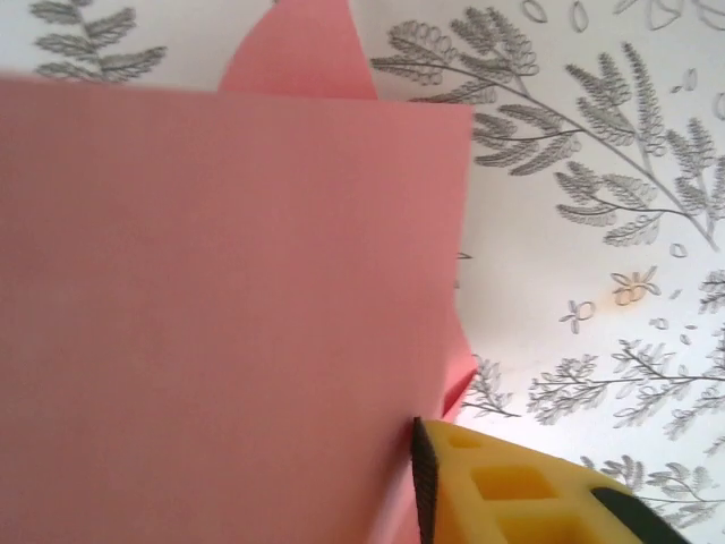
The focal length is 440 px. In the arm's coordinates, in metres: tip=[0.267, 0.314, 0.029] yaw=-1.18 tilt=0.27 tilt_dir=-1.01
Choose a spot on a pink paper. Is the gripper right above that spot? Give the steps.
Pink paper: pixel (228, 319)
Spot straight below the gripper: (368, 433)
Offset right in the picture: about -0.024 m
Offset up in the picture: about 0.033 m
Picture right, in the arm's axes = (cos(yaw), sin(yaw)) = (cos(-1.18), sin(-1.18)) = (0.381, -0.925)
Picture up, in the arm's axes = (-sin(yaw), cos(yaw)) = (0.925, 0.381)
Move = offset right * picture right + offset up * picture up = -0.024 * (0.381, -0.925) + 0.033 * (0.925, 0.381) = (0.021, 0.035) m
New position = tip + move = (0.267, 0.314) + (0.021, 0.035) = (0.288, 0.349) m
Distance to move = sqrt(0.021^2 + 0.035^2) = 0.041 m
Lined up (within 0.02 m)? 0.041 >= 0.02, so no
